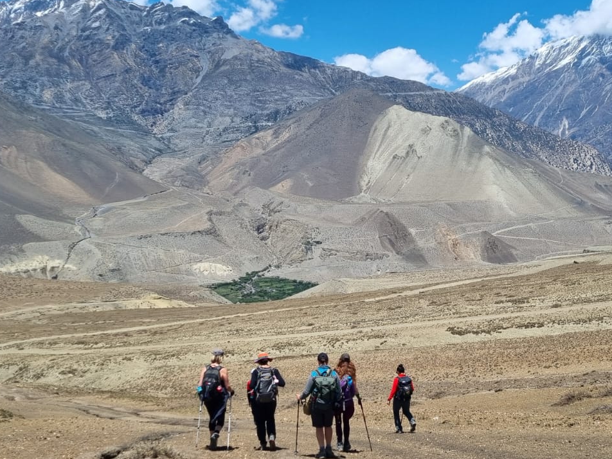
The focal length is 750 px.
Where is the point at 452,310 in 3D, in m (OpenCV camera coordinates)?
(8.67, 4.82, 43.82)

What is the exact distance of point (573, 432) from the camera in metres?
15.9

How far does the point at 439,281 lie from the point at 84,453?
61.0 metres

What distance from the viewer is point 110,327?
2115 inches

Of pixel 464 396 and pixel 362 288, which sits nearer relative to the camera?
pixel 464 396

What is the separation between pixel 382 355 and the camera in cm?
3226

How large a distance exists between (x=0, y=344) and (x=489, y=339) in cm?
3056

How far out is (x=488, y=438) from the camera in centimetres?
1582

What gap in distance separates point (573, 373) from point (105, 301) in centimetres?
5676

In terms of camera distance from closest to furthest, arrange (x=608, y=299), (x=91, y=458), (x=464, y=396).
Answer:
(x=91, y=458) < (x=464, y=396) < (x=608, y=299)

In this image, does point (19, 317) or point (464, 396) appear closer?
point (464, 396)

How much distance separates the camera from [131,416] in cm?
2329

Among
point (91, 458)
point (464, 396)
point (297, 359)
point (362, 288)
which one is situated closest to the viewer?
point (91, 458)

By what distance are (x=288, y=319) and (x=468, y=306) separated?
1163 cm

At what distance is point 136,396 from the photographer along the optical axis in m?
29.4

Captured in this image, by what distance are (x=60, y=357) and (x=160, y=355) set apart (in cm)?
593

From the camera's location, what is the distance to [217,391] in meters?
15.1

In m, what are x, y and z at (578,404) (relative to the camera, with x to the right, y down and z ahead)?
(7.10, 4.55, 19.13)

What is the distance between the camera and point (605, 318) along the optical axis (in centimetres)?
3378

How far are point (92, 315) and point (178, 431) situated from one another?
153ft

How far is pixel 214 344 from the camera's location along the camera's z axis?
39472 millimetres

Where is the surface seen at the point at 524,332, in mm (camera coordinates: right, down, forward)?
(9975, 4688, 33652)
